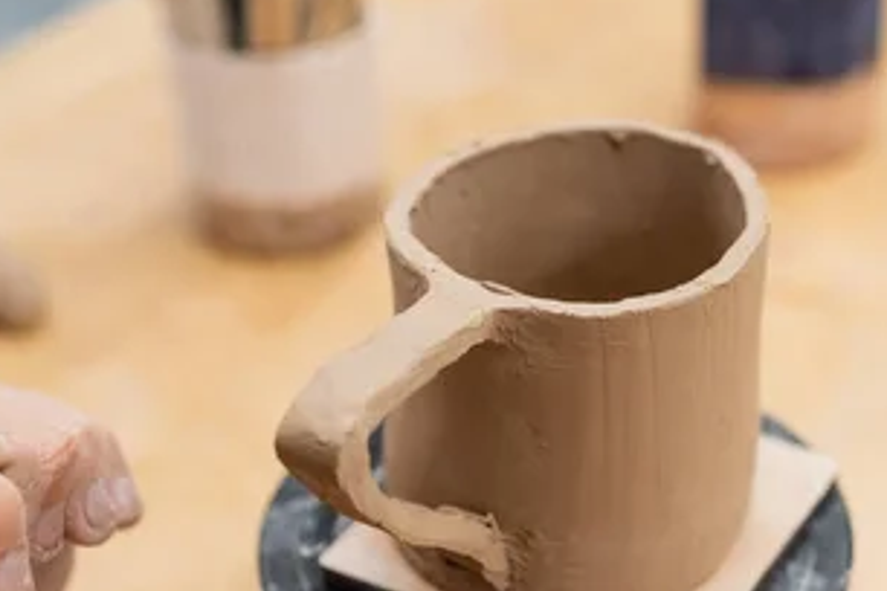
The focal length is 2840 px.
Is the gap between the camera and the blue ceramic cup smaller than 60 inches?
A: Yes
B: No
A: Yes
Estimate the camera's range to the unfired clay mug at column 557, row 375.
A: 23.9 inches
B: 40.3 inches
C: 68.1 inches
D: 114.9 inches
A: 23.9 inches
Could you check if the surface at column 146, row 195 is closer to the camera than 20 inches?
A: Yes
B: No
B: No
